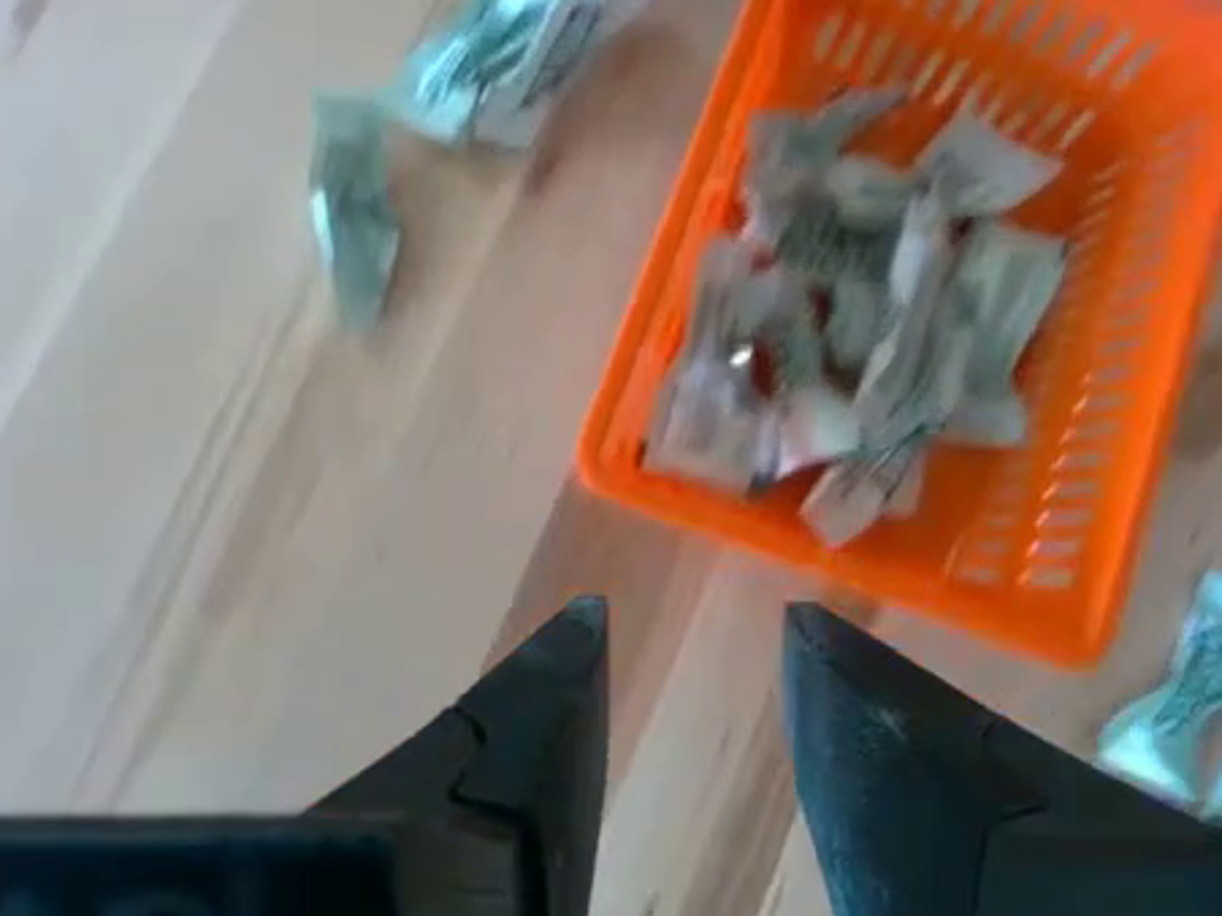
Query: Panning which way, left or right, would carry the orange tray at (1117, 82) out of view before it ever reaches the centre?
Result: Left.
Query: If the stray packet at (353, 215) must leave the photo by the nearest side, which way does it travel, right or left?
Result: Left.
